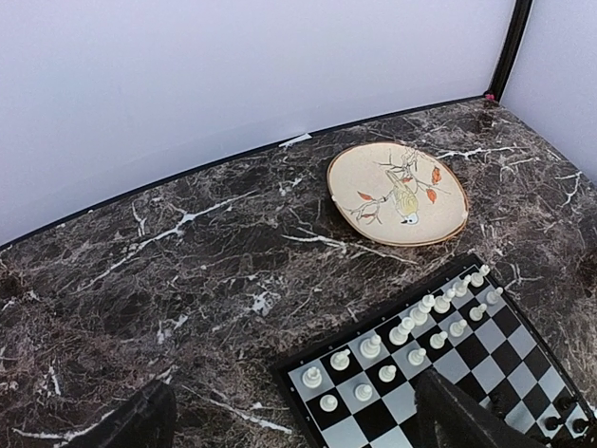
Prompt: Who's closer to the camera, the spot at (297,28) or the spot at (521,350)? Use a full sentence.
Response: Between the spot at (297,28) and the spot at (521,350), the one more in the foreground is the spot at (521,350).

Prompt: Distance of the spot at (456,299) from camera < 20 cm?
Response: No

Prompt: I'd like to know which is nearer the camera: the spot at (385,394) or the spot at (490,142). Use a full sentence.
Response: Checking the spot at (385,394) against the spot at (490,142), the one with less depth is the spot at (385,394).

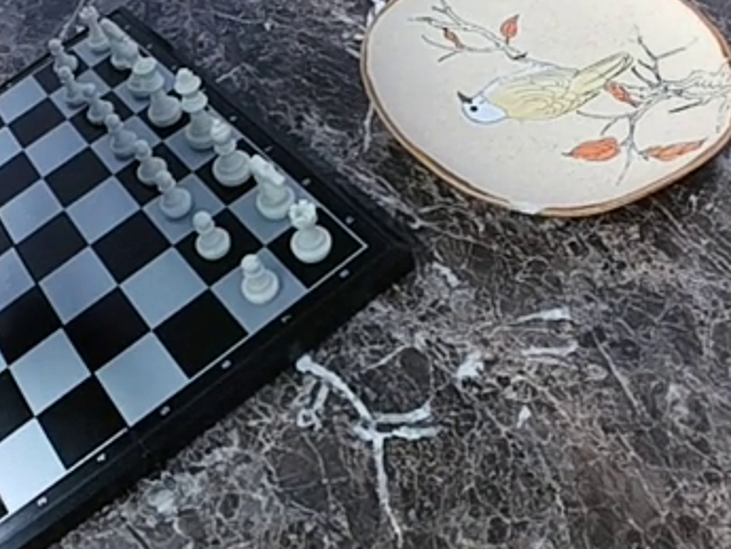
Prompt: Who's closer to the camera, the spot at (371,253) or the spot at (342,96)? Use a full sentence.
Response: Between the spot at (371,253) and the spot at (342,96), the one more in the foreground is the spot at (371,253).

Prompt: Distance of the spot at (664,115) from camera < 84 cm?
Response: Yes

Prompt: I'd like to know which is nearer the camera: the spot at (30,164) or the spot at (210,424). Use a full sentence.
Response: Checking the spot at (30,164) against the spot at (210,424), the one with less depth is the spot at (210,424).

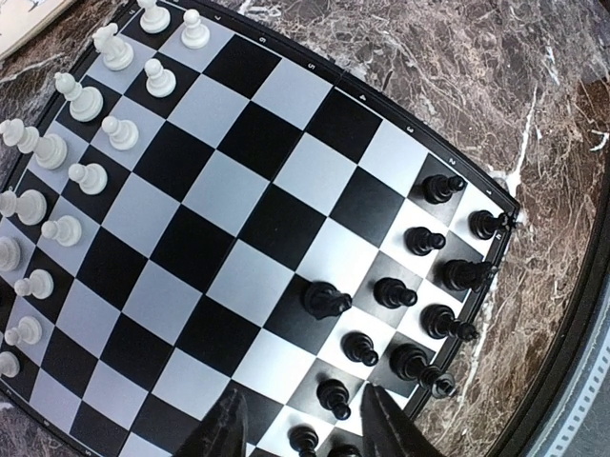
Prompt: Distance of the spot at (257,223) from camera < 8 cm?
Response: No

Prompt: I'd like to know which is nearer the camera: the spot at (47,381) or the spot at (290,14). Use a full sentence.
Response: Checking the spot at (47,381) against the spot at (290,14), the one with less depth is the spot at (47,381).

